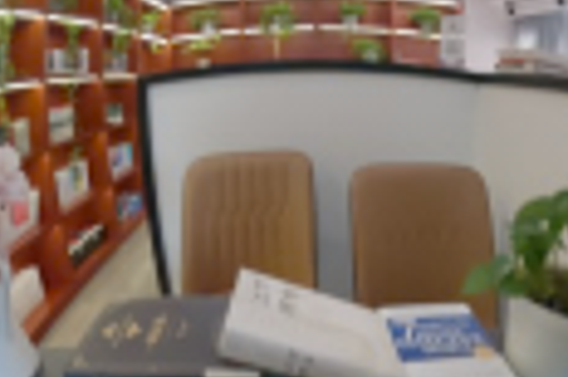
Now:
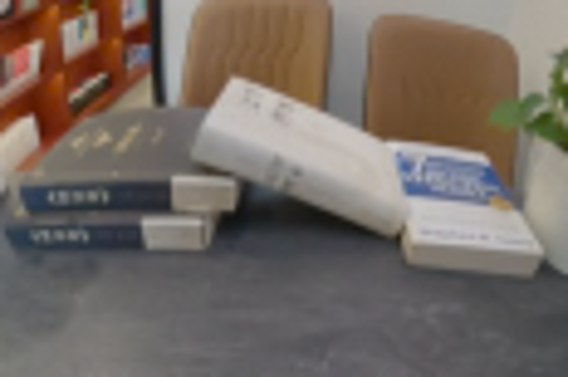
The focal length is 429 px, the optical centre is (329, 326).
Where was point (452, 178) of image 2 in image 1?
[440, 336]
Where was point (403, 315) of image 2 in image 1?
out of view
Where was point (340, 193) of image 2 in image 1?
[346, 372]
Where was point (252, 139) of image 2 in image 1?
[268, 335]
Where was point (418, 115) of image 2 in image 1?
[403, 261]
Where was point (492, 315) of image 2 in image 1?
out of view
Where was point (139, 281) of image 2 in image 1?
out of view
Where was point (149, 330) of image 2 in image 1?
out of view
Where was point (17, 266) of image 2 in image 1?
out of view
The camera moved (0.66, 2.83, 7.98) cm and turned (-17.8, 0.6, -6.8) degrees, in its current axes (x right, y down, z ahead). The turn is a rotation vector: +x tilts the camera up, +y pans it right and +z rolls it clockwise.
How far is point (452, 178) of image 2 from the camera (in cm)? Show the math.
In image 1: (440, 336)
Lens distortion: too large to triangulate
Estimated depth ≈ 46.2 cm
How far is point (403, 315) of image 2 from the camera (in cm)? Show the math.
In image 1: out of view, so can't triangulate
Estimated depth ≈ 35.6 cm
